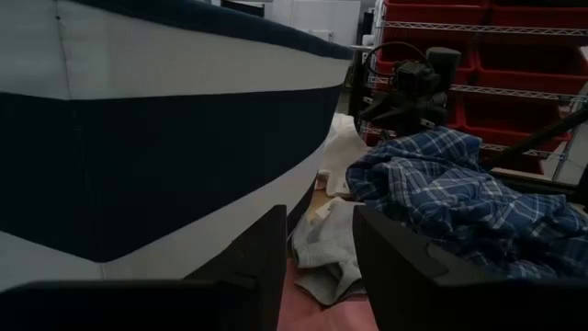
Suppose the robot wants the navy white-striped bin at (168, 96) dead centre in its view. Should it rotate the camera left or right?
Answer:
left
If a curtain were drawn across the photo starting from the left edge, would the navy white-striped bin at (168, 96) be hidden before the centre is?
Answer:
yes
